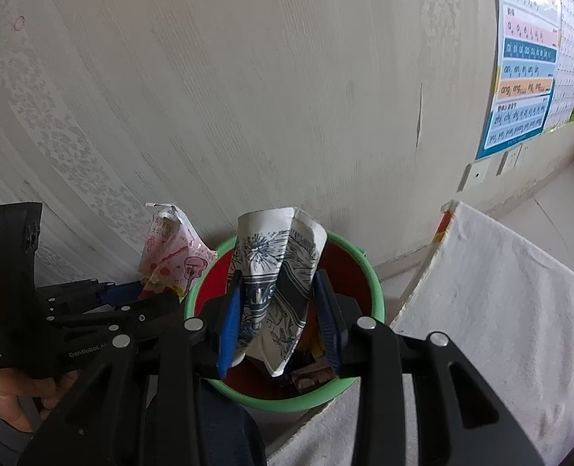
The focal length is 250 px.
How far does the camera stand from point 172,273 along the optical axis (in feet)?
0.593

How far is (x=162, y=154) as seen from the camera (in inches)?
10.44

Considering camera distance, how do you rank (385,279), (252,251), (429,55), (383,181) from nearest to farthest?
(252,251), (429,55), (383,181), (385,279)

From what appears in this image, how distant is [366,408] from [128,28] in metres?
0.306

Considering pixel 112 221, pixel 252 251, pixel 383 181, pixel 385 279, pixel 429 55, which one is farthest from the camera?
pixel 385 279

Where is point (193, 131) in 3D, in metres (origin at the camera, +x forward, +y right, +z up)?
(0.254, -0.108, 0.116)

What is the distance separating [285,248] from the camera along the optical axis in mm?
112

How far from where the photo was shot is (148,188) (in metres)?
0.298

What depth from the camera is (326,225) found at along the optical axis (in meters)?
0.457

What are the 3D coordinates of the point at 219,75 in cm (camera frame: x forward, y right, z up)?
(21.1, -6.9, 16.2)

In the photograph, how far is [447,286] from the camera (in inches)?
10.19

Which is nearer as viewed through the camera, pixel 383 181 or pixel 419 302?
pixel 419 302

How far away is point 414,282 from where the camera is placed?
0.917 ft

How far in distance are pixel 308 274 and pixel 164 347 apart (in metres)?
0.068

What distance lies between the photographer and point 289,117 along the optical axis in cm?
27.3

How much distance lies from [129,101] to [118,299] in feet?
0.671

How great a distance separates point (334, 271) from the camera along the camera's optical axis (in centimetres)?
34.8

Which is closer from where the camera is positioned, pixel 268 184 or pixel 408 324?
pixel 408 324

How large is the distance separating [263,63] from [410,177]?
1.088 ft

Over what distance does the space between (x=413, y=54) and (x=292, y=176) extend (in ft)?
0.807

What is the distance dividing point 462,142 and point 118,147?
569mm

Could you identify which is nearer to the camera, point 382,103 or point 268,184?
point 382,103

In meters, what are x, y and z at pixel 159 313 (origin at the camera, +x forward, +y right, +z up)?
(0.162, -0.095, -0.063)
